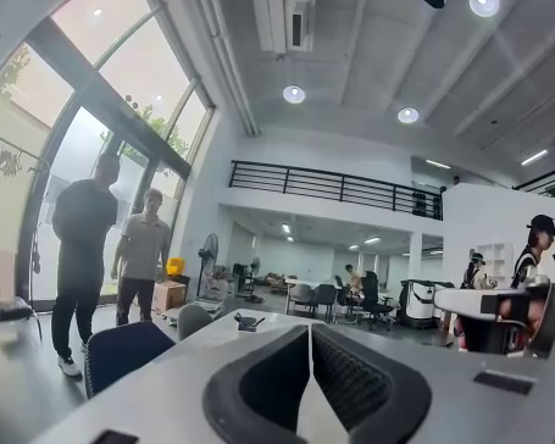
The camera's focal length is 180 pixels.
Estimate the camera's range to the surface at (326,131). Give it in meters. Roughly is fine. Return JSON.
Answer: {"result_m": 4.8}
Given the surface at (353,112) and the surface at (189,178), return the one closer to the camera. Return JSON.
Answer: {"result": "surface at (189,178)"}
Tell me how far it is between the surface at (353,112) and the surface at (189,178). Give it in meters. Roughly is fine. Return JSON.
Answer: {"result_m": 4.8}
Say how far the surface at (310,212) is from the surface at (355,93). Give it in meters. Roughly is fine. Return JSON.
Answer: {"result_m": 3.6}
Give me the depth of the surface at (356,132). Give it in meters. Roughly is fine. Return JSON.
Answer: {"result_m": 4.7}
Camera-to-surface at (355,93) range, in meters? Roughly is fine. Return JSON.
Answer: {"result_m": 4.2}
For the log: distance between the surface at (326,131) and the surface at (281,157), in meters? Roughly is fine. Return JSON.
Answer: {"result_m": 1.5}
